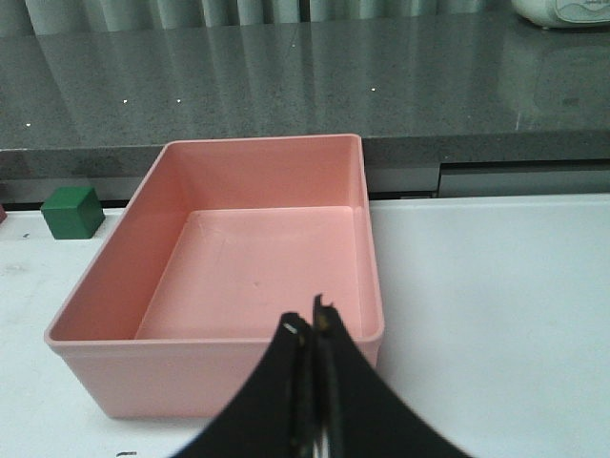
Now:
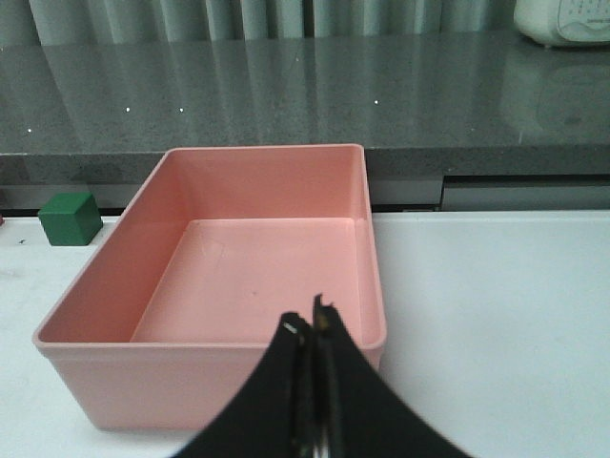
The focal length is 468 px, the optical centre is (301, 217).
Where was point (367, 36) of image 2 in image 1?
[364, 20]
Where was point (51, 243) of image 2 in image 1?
[55, 237]
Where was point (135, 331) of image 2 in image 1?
[142, 324]
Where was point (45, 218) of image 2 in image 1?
[48, 212]
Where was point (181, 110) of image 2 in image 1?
[178, 100]
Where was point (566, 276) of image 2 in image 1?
[561, 261]
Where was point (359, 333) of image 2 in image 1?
[359, 324]
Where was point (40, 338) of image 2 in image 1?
[51, 336]
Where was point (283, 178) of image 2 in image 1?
[282, 169]
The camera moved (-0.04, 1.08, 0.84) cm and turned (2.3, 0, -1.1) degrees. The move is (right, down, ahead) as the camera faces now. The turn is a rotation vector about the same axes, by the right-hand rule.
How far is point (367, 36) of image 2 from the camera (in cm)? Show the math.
Same point in image 1: (364, 20)
Lens distortion: small
Without the rotation = (364, 20) rotated by (-2.3, 0, 1.1) degrees = (367, 43)
Disparity in y = 43 - 36 = 7 px, too small to triangulate
Depth ≈ 109.9 cm
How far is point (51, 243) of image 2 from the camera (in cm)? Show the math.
Same point in image 1: (55, 237)
Lens distortion: small
Without the rotation = (55, 237) rotated by (-2.3, 0, 1.1) degrees = (54, 251)
Disparity in y = 251 - 243 = 8 px, too small to triangulate
Depth ≈ 59.6 cm
